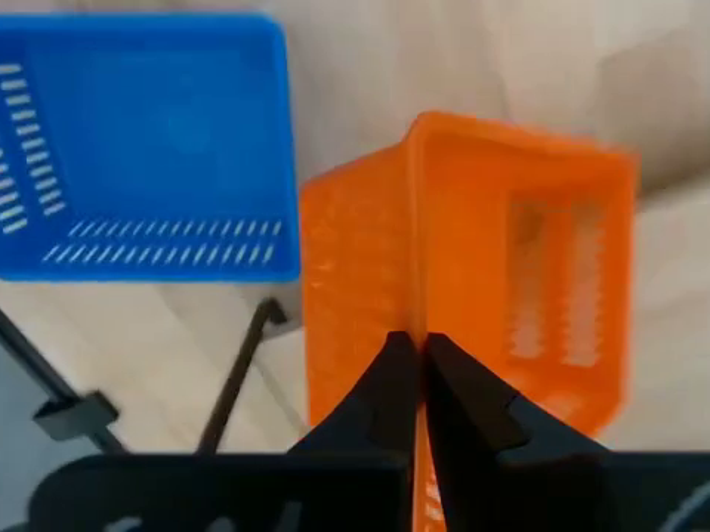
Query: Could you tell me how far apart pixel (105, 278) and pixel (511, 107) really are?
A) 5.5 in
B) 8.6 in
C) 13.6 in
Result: B) 8.6 in
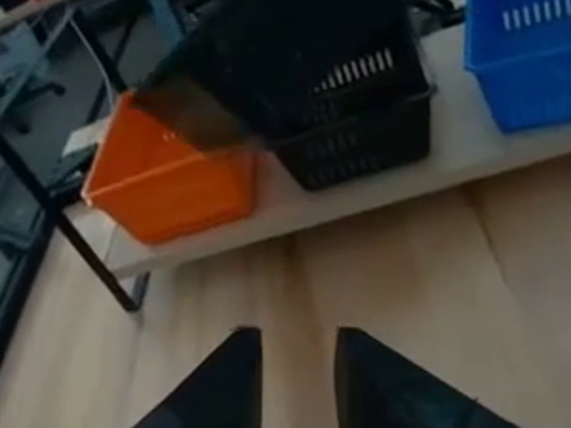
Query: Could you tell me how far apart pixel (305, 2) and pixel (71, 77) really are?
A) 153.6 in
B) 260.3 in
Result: A) 153.6 in
